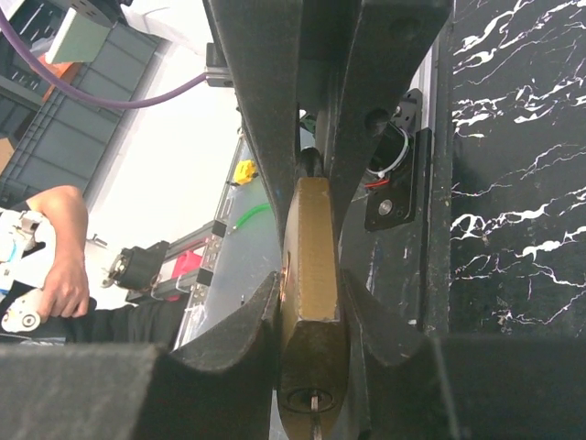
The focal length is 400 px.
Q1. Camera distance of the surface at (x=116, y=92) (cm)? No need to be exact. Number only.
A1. 231

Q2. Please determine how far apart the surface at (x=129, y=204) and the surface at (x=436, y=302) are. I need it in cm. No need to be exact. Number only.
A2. 201

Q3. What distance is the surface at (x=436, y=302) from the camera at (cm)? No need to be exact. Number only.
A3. 37

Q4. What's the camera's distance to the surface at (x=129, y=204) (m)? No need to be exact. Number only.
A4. 2.12

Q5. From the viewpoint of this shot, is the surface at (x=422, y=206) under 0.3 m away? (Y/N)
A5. N.

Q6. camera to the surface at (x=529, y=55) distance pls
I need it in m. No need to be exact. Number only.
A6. 0.39

